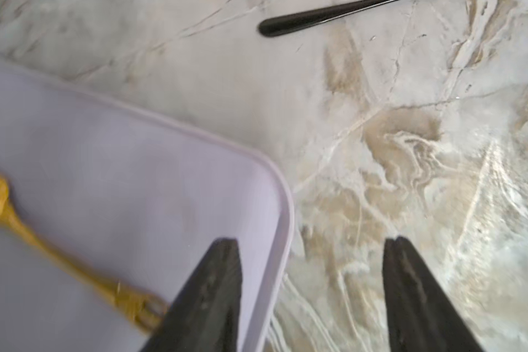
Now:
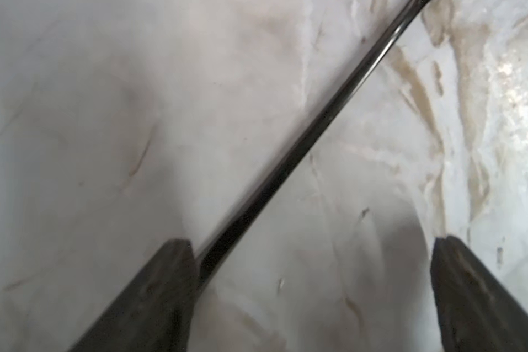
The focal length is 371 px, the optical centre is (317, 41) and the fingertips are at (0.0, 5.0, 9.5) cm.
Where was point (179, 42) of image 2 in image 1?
out of view
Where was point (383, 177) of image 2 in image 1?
[439, 28]
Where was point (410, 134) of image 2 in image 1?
[460, 20]
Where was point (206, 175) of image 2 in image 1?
out of view
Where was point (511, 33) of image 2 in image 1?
[524, 12]
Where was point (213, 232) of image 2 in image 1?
out of view
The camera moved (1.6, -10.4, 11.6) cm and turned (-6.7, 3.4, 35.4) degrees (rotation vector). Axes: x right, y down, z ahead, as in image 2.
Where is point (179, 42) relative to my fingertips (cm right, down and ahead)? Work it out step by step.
In image 1: out of view, so can't triangulate
Estimated depth ~ 11.1 cm
Right of the camera = (x - centre x) * depth / focal length = (179 - 317) * 11.1 / 371 = -4.1 cm
Down from the camera = (y - centre y) * depth / focal length = (42 - 41) * 11.1 / 371 = 0.0 cm
Offset = (right, down, depth) - fingertips = (-4.1, 0.0, 11.1) - (0.0, 5.0, 9.5) = (-4.1, -5.0, 1.6) cm
Between the fingers? no
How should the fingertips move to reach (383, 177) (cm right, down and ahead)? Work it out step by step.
In image 1: (439, 28)
Lens distortion: small
With the camera's turn undone = (439, 28) rotated by (6.7, -3.4, -35.4) degrees = (376, -75)
Parallax in y = -75 - 177 = -252 px
Pixels from centre = -75 - 41 = -116 px
Depth = (focal length * move down - pixels from centre * move ahead) / parallax = (371 * (-10.4) - (-116) * 11.6) / (-252) = (-3858.4 - (-1345.6)) / (-252) = -2512.8 / (-252) = 10.0 cm
Right of the camera ~ 1.8 cm
Down from the camera ~ 3.4 cm
Offset = (right, down, depth) - fingertips = (1.8, 3.4, 10.0) - (0.0, 5.0, 9.5) = (1.8, -1.6, 0.5) cm
Between the fingers? maybe
